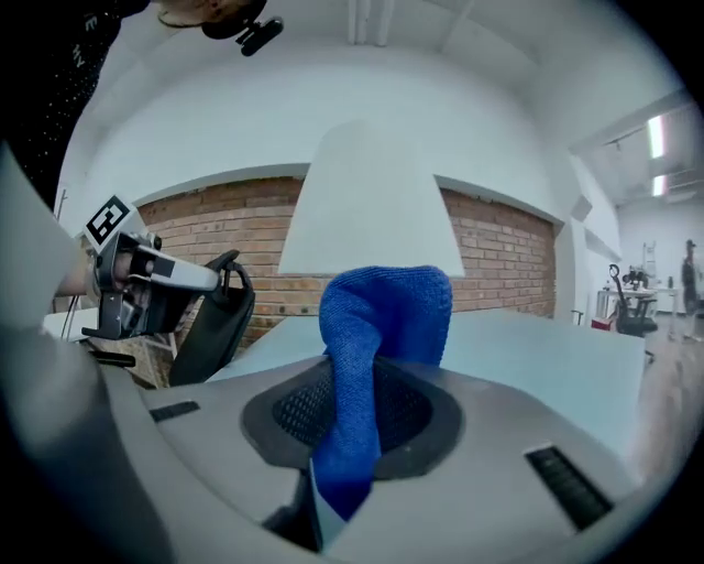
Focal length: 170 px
What's the depth of point <293, 315> in this frame? 76.7 centimeters.
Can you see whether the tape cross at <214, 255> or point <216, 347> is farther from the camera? No tape cross in view, so I can't say.
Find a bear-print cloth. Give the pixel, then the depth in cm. I can't see the bear-print cloth here.
Say the depth of the cloth at <374, 332>. 10.1 centimeters.
